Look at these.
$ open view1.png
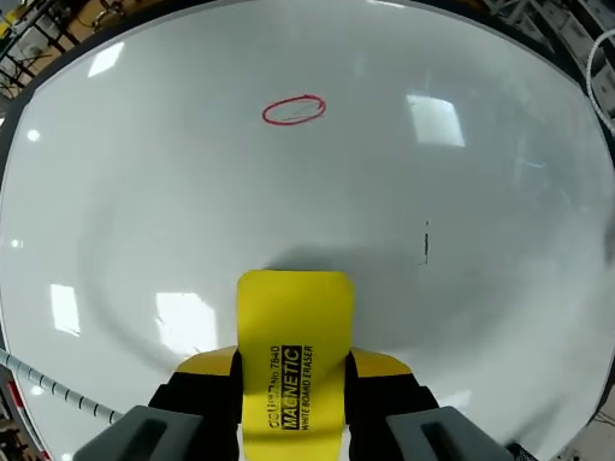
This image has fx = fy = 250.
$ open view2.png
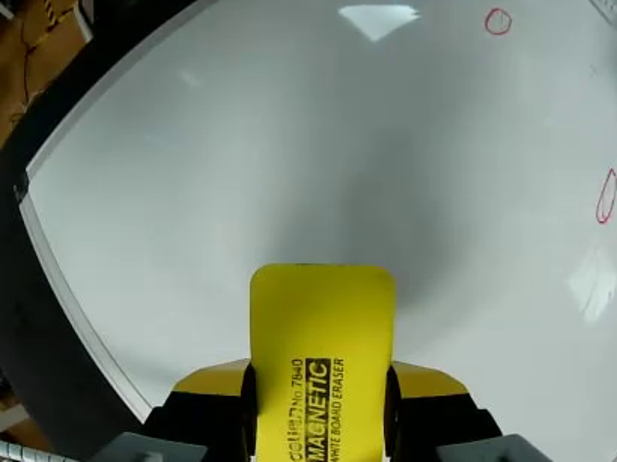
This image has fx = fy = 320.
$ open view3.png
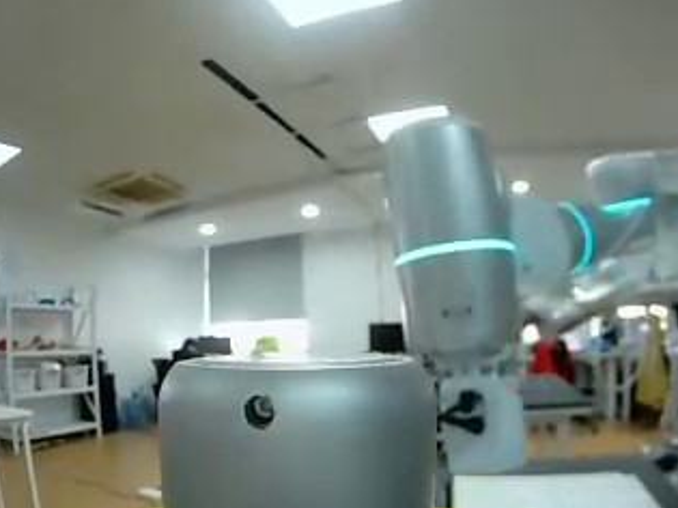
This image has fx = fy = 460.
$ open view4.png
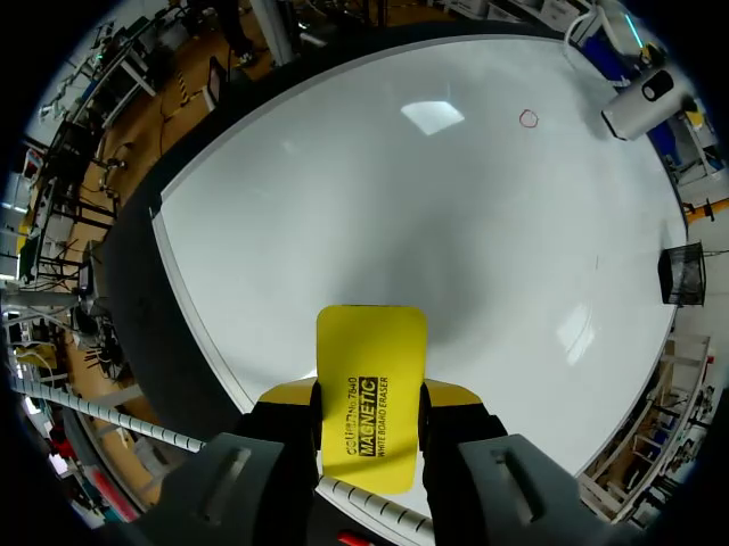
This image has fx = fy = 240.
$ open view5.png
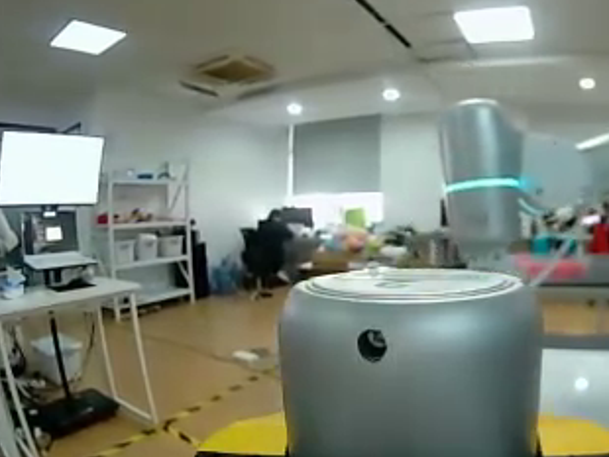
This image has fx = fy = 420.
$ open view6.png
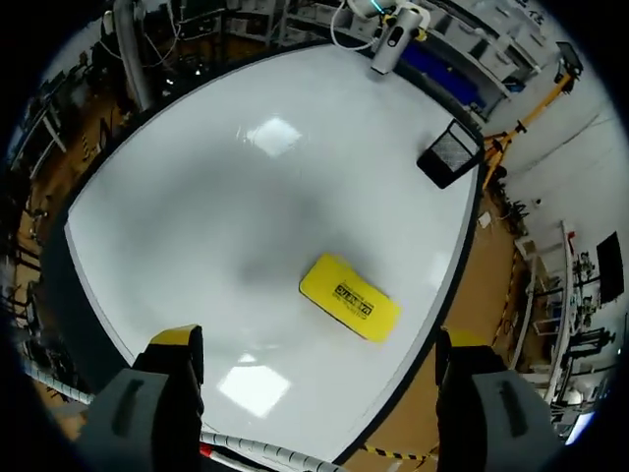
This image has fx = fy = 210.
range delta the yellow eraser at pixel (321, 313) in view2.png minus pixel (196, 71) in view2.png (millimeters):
-85
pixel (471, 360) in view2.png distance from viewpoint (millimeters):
158
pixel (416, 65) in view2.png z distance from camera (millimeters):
172
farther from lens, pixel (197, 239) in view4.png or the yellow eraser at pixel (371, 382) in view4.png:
pixel (197, 239) in view4.png
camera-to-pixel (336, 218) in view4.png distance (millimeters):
164
